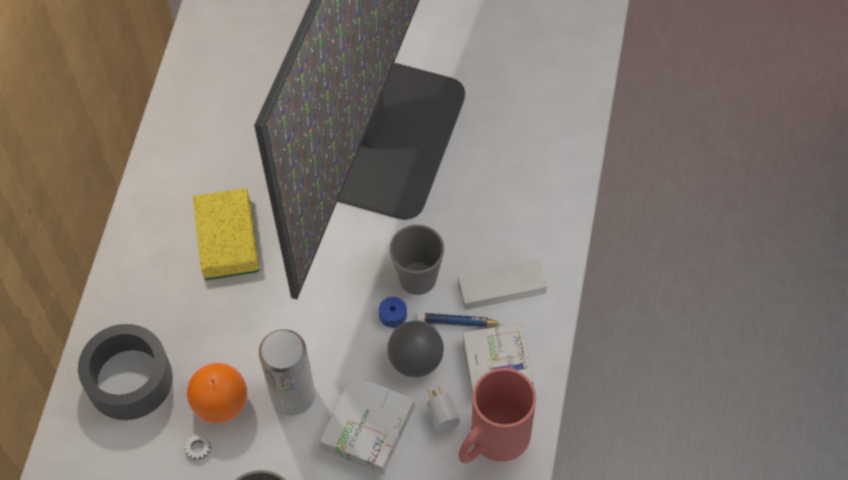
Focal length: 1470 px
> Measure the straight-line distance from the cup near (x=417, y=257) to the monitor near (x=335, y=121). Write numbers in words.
twenty-five centimetres
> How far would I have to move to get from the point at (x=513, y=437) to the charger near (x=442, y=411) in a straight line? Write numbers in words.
ten centimetres
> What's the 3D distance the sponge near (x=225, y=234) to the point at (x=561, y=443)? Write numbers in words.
eighty-one centimetres
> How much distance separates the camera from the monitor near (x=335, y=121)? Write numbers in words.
one hundred sixty-two centimetres
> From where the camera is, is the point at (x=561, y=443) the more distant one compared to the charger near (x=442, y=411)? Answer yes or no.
yes
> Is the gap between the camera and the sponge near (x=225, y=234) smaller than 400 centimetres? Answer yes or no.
yes
